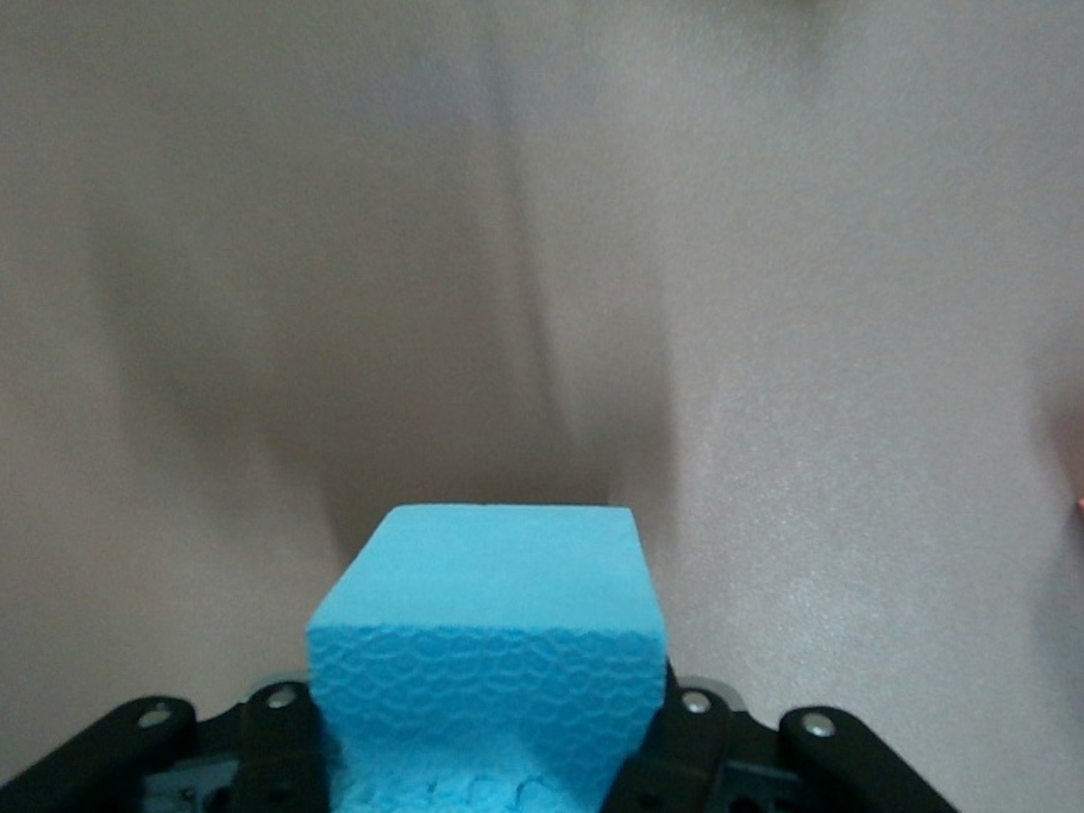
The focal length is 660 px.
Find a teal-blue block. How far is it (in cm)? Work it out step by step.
Pixel: (486, 647)
Endpoints: (310, 658), (664, 658)
Span in the image = 664 - 310 = 354 px
True span ≈ 5.6 cm
Distance from the camera = focal length × true span / span in the image = 660 × 5.6 / 354 = 10.4 cm
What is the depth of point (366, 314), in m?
0.171
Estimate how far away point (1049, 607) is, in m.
0.168
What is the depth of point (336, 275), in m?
0.170
